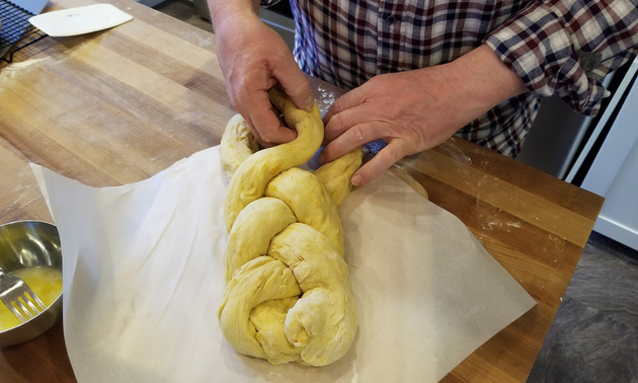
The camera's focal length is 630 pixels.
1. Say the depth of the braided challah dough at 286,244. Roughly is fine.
About 60 cm from the camera.
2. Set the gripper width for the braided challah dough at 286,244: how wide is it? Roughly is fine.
roughly 11 cm
